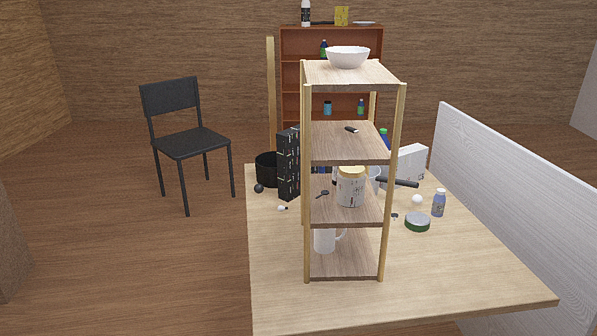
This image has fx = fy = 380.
<question>How long would a straight line from the surface at (x=384, y=132) to the bowl seen at (x=347, y=58) be? (Unit: centimeters) Reply in plain English.</question>
<answer>The distance from the surface at (x=384, y=132) to the bowl seen at (x=347, y=58) is 67 cm.</answer>
<question>From where this photo was taken, how far away is the jar seen at (x=350, y=186)? (Unit: centimeters) Reply in plain English.</question>
<answer>The range from the camera to the jar seen at (x=350, y=186) is 101 cm.</answer>
<question>Determine the distance from the jar seen at (x=350, y=186) to the can seen at (x=417, y=221). (Unit: centimeters) Reply in plain English.</question>
<answer>Straight-line distance, the jar seen at (x=350, y=186) to the can seen at (x=417, y=221): 39 cm.</answer>
<question>Which one is deeper in the image, the bowl seen at (x=347, y=58) or the bottle seen at (x=438, y=203)? Reply in plain English.</question>
<answer>Of the two, the bottle seen at (x=438, y=203) and the bowl seen at (x=347, y=58), the farther is the bottle.</answer>
